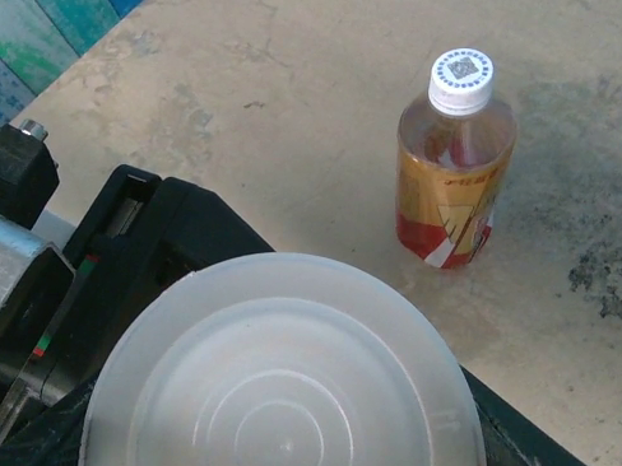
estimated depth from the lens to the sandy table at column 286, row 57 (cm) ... 53
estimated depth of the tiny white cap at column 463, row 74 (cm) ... 25
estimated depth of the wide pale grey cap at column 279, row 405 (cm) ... 8
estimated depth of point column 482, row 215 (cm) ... 33
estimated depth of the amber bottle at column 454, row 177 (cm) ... 28
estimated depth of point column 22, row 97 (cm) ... 64
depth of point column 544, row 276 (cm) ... 38
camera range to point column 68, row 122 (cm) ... 55
